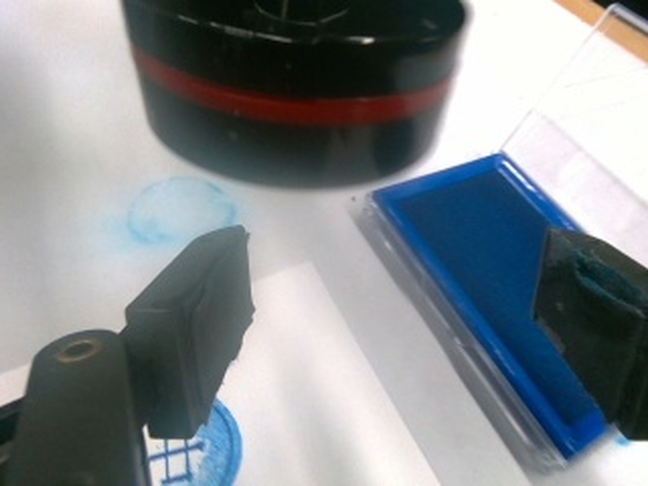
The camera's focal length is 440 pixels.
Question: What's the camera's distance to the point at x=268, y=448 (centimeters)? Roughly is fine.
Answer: 15 centimeters, roughly.

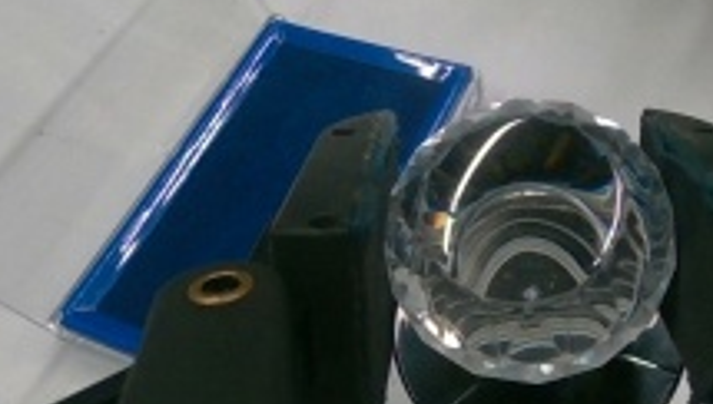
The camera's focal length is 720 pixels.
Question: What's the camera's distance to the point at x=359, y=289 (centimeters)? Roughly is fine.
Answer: 8 centimeters, roughly.

